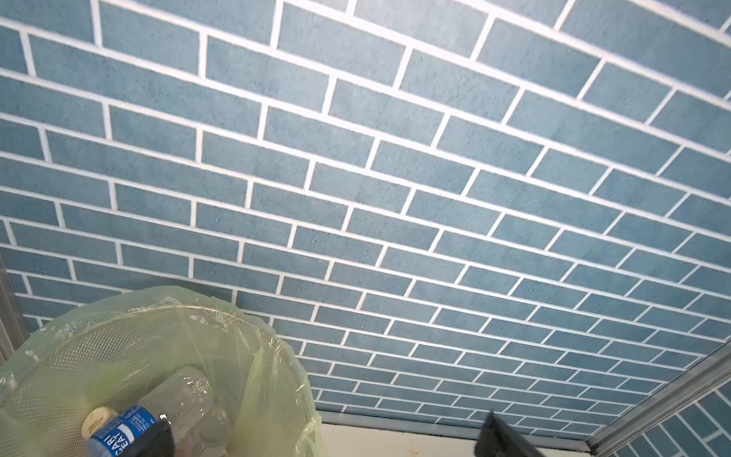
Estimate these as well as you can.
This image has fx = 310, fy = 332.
Operator: From the camera's point of view, is the spot at x=105, y=228 more than 70 centimetres away?
A: Yes
B: No
Robot: B: No
Operator: Tell me if the spot at x=79, y=427 is nearer to the camera than 50 centimetres.
A: Yes
B: No
Robot: A: Yes
Operator: Which is the more distant of the spot at x=465, y=37 and the spot at x=403, y=305?
A: the spot at x=465, y=37
B: the spot at x=403, y=305
Robot: B: the spot at x=403, y=305
Operator: How long would a straight line from the spot at x=239, y=337 to the spot at x=465, y=37 be?
A: 37.8 centimetres
B: 76.7 centimetres
Robot: A: 37.8 centimetres
Operator: Quick one: depth of the spot at x=408, y=42?
A: 31.5 centimetres
B: 18.3 centimetres
C: 6.2 centimetres
D: 10.6 centimetres
Robot: A: 31.5 centimetres
